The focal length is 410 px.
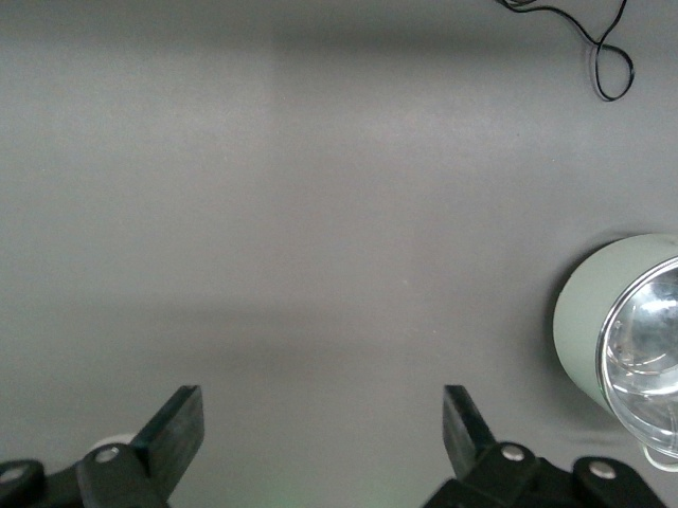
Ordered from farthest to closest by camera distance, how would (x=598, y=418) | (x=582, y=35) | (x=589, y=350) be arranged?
(x=598, y=418), (x=582, y=35), (x=589, y=350)

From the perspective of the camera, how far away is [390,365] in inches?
24.31

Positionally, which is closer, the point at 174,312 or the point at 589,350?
the point at 589,350

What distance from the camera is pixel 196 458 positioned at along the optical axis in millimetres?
659

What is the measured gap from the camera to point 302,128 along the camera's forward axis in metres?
0.569

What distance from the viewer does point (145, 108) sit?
1.888 feet

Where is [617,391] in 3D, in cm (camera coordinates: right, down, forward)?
(32.5, 16.0, 47.9)

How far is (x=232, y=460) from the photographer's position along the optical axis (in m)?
0.657

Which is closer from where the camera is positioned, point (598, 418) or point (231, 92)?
point (231, 92)

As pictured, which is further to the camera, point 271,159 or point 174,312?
point 174,312

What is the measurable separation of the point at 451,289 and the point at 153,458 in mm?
524

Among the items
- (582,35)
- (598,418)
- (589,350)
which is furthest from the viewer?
(598,418)

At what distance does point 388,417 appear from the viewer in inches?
24.85

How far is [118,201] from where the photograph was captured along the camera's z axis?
1.964 ft

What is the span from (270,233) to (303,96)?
196mm

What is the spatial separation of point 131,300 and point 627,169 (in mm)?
738

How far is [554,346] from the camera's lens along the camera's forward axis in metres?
0.600

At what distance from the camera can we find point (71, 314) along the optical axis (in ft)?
2.070

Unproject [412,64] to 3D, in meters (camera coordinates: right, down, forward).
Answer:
(0.095, -0.258, 0.549)

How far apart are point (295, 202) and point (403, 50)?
252mm

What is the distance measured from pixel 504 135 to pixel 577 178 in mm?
118

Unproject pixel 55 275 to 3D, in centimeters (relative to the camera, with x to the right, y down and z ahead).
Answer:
(-43.8, 3.1, 62.2)

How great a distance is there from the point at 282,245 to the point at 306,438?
310 millimetres
